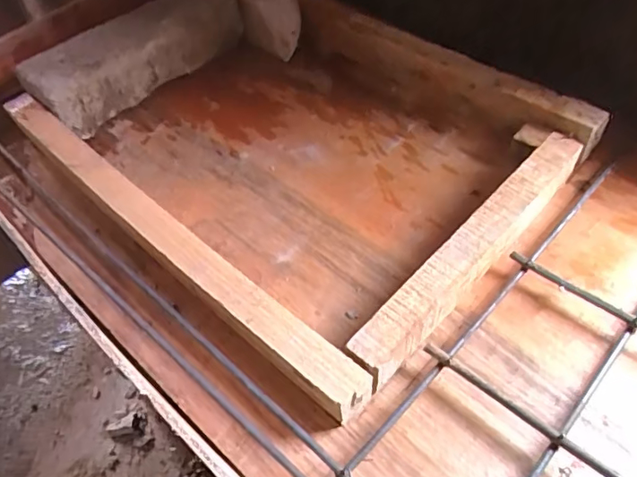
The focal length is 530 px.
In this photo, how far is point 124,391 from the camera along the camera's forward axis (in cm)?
144.3

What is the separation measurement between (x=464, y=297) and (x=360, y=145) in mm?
236

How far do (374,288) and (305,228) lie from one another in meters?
0.106

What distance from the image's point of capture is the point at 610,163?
0.596 meters

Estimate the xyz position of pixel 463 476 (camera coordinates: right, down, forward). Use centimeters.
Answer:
(11.3, 18.5, 41.0)

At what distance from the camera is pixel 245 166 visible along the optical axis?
2.083 feet

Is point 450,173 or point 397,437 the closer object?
point 397,437

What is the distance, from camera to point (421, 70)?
68.1cm

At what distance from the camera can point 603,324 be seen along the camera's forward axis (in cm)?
47.5

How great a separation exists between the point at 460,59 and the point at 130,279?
0.462 meters

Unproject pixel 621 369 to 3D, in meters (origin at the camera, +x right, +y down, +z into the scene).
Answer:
(0.256, 0.111, 0.446)

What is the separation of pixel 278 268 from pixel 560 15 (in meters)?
0.468

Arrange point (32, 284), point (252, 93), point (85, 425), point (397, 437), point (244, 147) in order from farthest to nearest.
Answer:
point (32, 284) → point (85, 425) → point (252, 93) → point (244, 147) → point (397, 437)

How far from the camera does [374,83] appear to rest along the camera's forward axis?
718 millimetres

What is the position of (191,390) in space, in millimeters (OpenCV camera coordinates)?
(-113, 136, 471)

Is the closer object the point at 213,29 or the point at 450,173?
the point at 450,173

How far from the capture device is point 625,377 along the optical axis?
44.3 centimetres

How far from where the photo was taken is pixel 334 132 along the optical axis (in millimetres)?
661

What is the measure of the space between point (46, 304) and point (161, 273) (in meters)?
1.282

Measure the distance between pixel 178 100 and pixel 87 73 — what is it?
12.4 cm

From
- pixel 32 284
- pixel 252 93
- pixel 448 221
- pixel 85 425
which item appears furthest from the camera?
pixel 32 284

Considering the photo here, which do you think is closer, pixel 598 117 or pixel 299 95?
pixel 598 117

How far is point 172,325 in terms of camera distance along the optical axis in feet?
1.641
